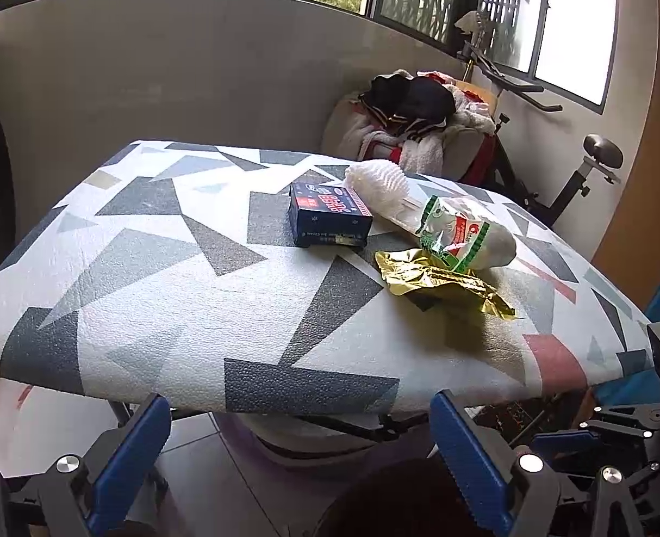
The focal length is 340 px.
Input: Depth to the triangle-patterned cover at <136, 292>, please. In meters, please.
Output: 0.24
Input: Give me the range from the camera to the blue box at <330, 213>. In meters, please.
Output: 0.34
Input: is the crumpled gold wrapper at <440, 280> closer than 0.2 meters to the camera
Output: No
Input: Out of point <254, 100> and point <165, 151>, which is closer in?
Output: point <165, 151>
